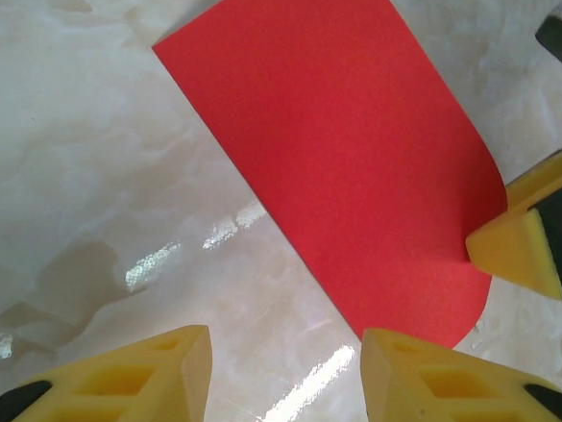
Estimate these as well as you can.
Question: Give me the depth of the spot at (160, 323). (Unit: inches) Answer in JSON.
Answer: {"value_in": 5.6}

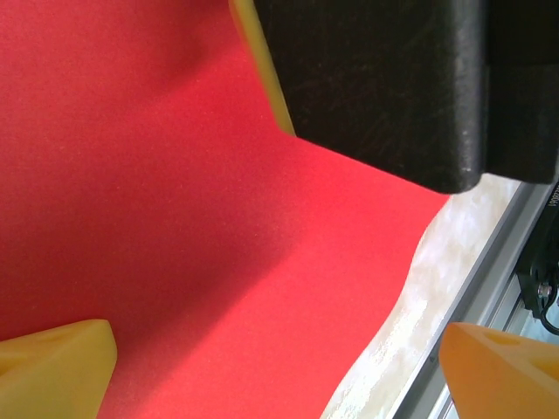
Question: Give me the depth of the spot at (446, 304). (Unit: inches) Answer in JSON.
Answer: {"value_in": 8.3}

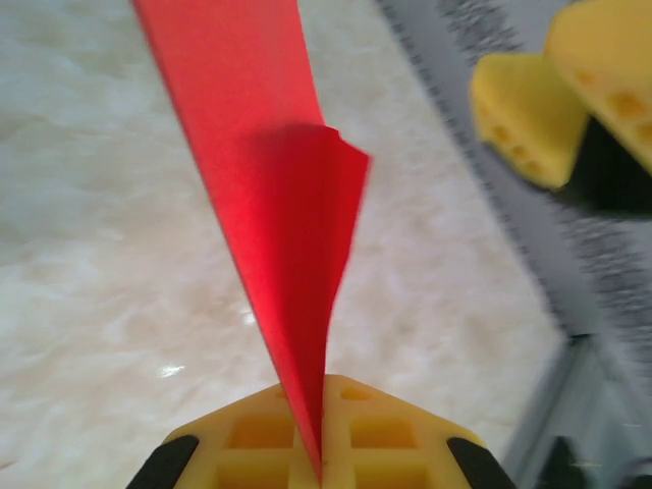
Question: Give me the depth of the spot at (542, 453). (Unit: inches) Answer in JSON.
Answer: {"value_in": 18.2}

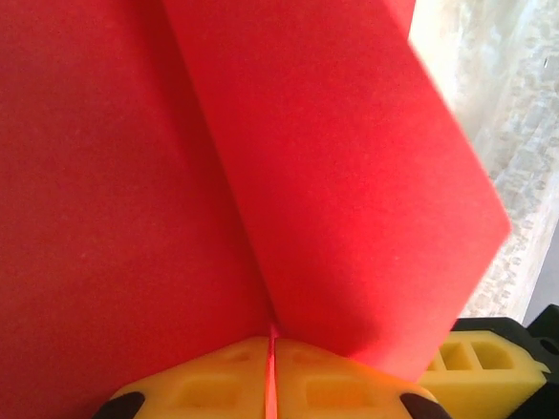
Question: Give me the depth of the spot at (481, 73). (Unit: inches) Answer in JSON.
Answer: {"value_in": 5.6}

